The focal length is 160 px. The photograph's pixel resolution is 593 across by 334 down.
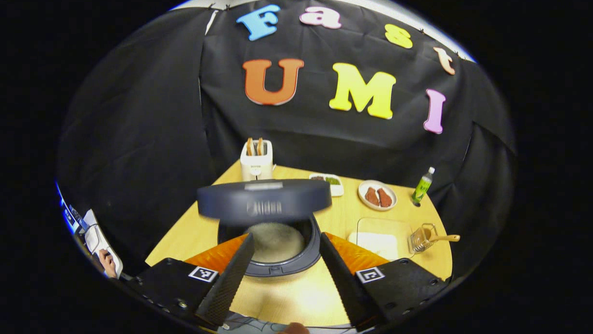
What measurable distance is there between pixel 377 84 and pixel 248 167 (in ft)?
2.408

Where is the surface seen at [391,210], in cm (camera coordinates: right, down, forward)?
(40.6, 20.5, 54.4)

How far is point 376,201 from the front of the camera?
1.899 feet

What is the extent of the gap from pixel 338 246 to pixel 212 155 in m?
0.972

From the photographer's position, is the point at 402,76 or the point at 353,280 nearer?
the point at 353,280

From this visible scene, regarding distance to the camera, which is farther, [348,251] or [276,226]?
[276,226]

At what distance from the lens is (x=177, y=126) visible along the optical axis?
61.5 centimetres

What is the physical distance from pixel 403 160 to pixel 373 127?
0.296 meters

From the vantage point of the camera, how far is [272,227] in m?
0.307

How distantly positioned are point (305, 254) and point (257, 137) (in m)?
0.699

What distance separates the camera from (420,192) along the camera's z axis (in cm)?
52.4

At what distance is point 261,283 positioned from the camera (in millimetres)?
268

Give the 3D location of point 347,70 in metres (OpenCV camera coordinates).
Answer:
(0.243, -0.523, 0.569)

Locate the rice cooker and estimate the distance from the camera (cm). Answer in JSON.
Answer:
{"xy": [274, 246], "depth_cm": 25.8}

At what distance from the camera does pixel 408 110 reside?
0.598 metres

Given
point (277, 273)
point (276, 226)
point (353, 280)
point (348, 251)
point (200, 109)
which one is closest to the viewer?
point (353, 280)

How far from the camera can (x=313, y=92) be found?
653 millimetres

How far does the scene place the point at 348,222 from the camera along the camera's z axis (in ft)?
1.604
